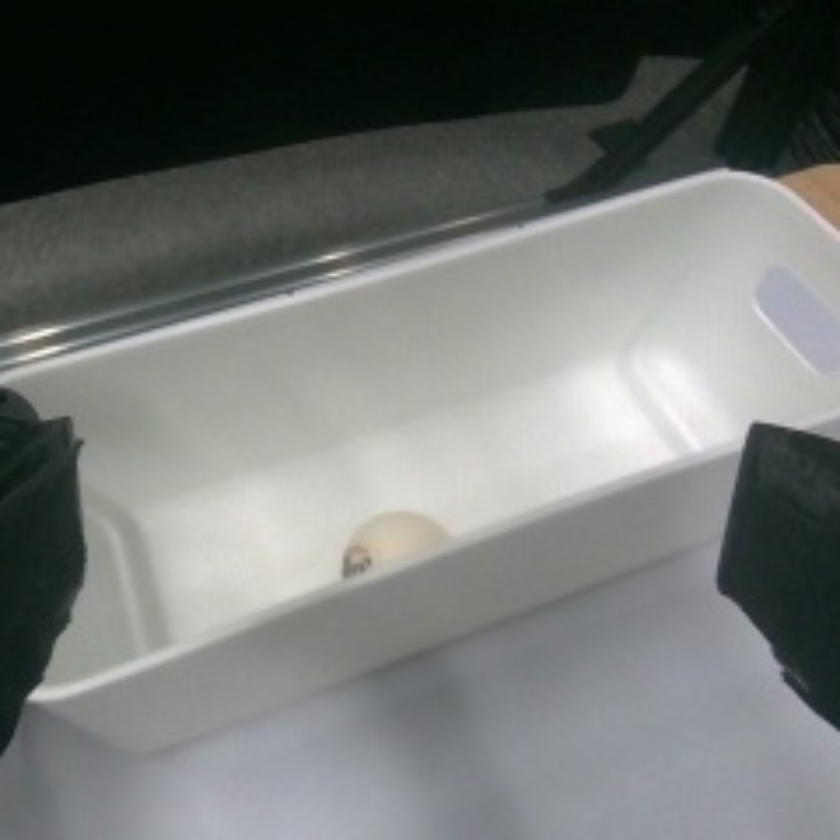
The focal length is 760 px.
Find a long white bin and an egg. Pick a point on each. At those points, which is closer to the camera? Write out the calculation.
Long white bin: pixel (512, 386), depth: about 31.7 cm
Egg: pixel (393, 533), depth: about 25.0 cm
Compare the depths: 25.0 < 31.7
Closer to the camera: egg
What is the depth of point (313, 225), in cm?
134.4
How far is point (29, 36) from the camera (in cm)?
102.7
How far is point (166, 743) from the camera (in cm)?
23.9
